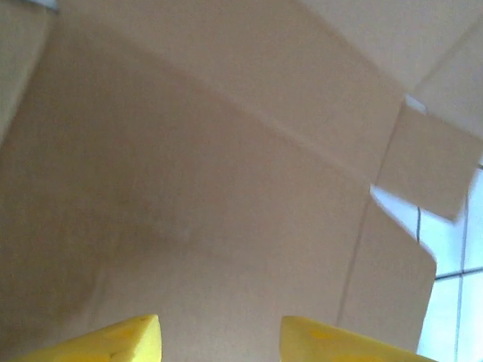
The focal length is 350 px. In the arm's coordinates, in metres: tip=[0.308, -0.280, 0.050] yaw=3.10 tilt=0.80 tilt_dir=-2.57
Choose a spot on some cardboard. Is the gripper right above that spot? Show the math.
Cardboard: pixel (190, 159)
Spot straight below the gripper: (144, 296)
Gap right in the image ≈ 0.019 m
Gap up in the image ≈ 0.050 m
Image right, in the arm's axes = (cos(yaw), sin(yaw)) = (cos(3.10), sin(3.10)) = (-0.999, 0.042)
Image up, in the arm's axes = (-sin(yaw), cos(yaw)) = (-0.042, -0.999)
Move = gap right × image right + gap up × image up = 0.019 × (-0.999, 0.042) + 0.050 × (-0.042, -0.999) = (-0.021, -0.049) m
New position = tip + move = (0.308, -0.280) + (-0.021, -0.049) = (0.287, -0.329) m
Length of the move = √((-0.021)² + (-0.049)²) = 0.053 m
Lined up (within 0.02 m)? 0.053 ≥ 0.02, so no
